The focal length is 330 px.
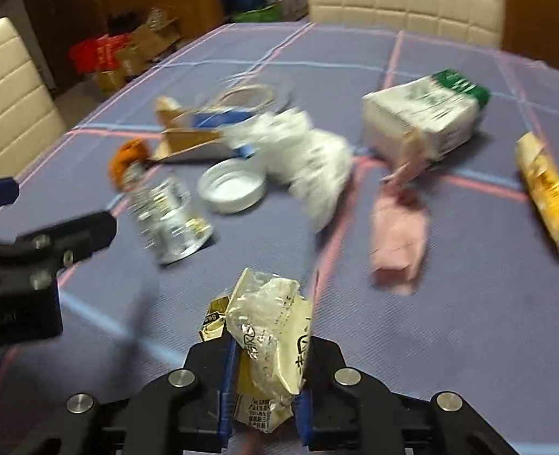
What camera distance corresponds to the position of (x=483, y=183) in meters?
0.196

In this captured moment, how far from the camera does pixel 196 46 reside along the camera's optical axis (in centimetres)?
46.0

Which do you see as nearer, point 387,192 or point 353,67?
point 387,192

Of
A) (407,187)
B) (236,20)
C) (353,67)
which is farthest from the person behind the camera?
(236,20)

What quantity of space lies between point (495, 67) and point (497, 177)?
0.855ft

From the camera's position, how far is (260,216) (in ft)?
0.644

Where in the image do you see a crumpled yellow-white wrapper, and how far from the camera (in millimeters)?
(271,339), 87 millimeters

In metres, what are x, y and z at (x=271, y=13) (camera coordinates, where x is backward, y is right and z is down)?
(-2.244, -0.046, -1.690)

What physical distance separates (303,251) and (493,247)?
0.364 feet

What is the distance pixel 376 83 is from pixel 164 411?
1.071ft

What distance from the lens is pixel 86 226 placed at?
4.74 inches

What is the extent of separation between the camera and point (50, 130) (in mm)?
565

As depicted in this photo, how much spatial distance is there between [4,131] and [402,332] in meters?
0.720

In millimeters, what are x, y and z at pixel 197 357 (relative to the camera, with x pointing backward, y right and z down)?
(-87, -23, 37)

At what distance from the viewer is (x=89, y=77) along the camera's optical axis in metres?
2.160

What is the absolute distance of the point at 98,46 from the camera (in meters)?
1.925

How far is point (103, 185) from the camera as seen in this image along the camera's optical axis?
0.238 meters

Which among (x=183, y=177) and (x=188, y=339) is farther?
(x=183, y=177)
